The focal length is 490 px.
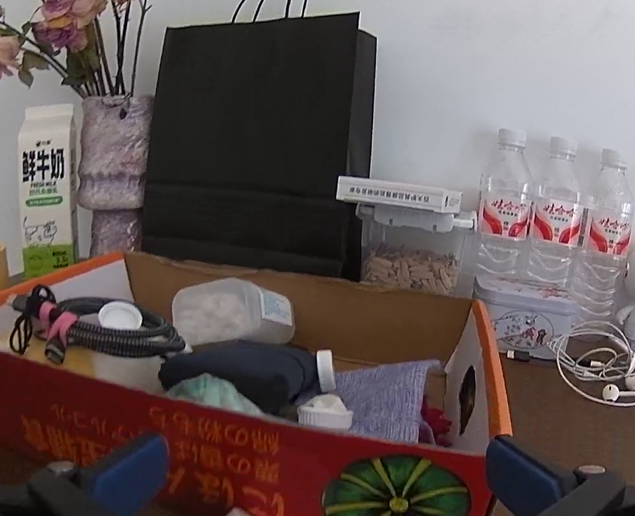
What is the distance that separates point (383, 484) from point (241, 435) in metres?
0.060

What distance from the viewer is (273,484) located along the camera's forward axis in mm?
187

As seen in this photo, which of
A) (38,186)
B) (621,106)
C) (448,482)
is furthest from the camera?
(38,186)

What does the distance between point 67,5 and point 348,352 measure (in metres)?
0.496

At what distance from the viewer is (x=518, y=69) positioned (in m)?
0.535

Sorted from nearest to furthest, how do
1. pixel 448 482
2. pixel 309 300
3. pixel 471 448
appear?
pixel 448 482 → pixel 471 448 → pixel 309 300

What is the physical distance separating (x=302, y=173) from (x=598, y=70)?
1.267 ft

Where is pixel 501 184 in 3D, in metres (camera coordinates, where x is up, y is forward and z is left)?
(0.087, 0.527, -0.206)

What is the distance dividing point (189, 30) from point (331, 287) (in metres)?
0.374

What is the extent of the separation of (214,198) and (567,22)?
483mm

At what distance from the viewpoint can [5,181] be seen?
0.804 meters

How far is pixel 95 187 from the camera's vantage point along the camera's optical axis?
0.585 meters

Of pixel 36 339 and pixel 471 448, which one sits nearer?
pixel 471 448

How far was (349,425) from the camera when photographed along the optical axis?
0.836ft

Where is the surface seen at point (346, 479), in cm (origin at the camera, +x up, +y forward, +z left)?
(-8.6, 17.8, -1.1)

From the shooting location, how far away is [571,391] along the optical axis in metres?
0.379

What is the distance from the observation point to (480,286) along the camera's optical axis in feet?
1.541

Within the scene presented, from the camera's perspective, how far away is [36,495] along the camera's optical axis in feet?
0.231

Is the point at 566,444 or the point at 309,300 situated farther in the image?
the point at 309,300

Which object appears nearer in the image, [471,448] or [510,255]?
[471,448]

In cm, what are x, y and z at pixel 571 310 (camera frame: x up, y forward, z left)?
(-4.6, 44.3, -25.2)

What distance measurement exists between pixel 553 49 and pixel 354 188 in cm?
33.1

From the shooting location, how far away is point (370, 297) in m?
0.398
